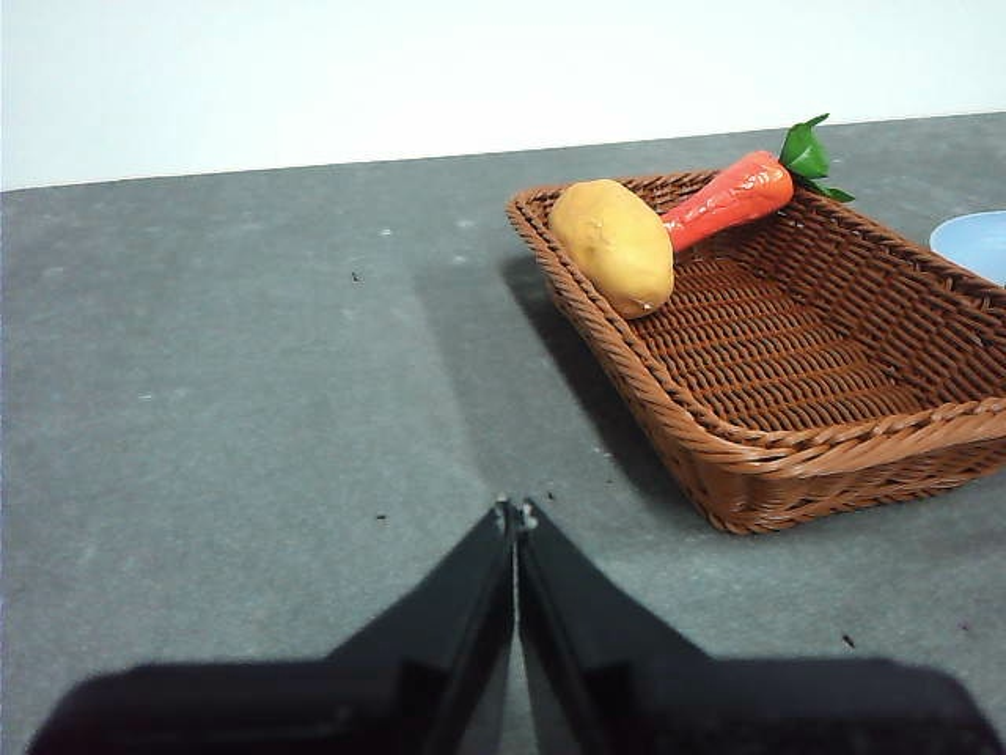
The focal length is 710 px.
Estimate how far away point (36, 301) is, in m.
0.460
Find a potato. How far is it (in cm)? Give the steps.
Pixel: (616, 239)
Edges: (570, 186), (667, 299)
Apparent size = sqrt((667 - 570)^2 + (299 - 186)^2) = 149 px
True size ≈ 8.8 cm
Depth = focal length * true size / apparent size = 710 * 8.8 / 149 = 41.9 cm
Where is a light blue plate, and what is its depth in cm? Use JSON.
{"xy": [969, 239], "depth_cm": 49.3}
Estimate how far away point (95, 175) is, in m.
0.655
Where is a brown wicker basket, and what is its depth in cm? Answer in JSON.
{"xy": [815, 373], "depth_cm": 36.9}
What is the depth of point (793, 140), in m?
0.459
